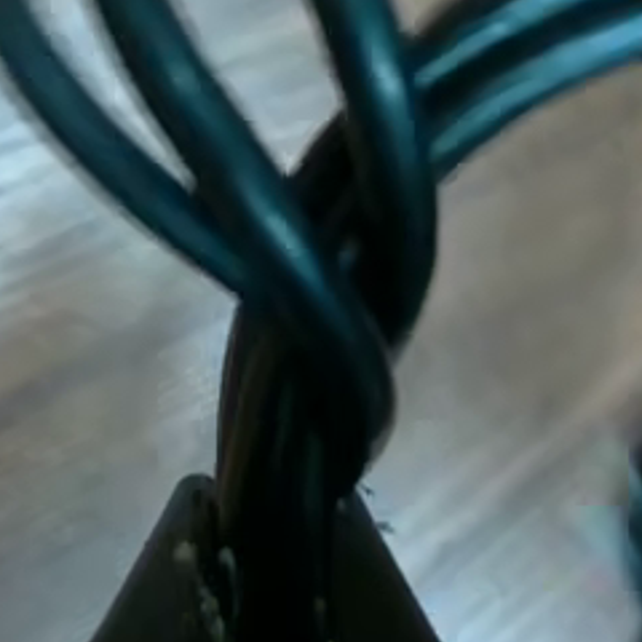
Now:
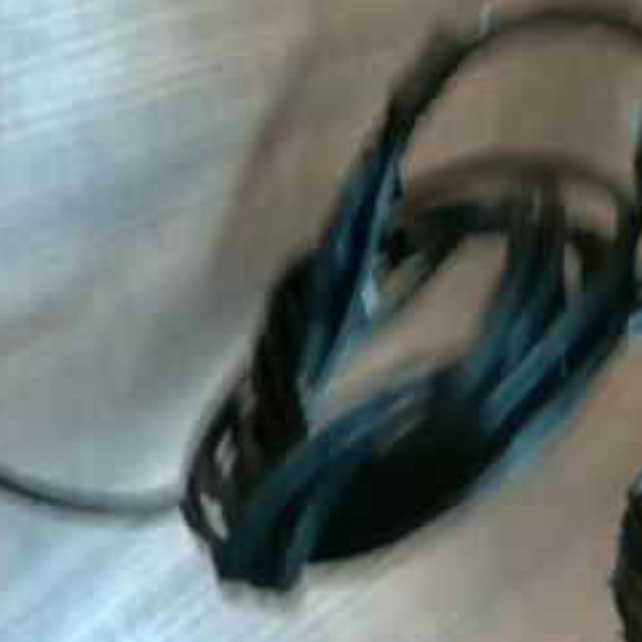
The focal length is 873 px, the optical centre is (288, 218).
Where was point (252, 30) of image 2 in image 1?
hidden
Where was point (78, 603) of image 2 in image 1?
out of view
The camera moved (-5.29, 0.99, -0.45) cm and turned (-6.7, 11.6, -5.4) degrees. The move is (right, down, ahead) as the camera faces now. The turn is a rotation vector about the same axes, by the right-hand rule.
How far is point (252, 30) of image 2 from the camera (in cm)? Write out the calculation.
In image 1: hidden, so can't triangulate
Depth ≈ 28.0 cm
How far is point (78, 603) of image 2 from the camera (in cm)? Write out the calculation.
In image 1: out of view, so can't triangulate
Depth ≈ 27.0 cm
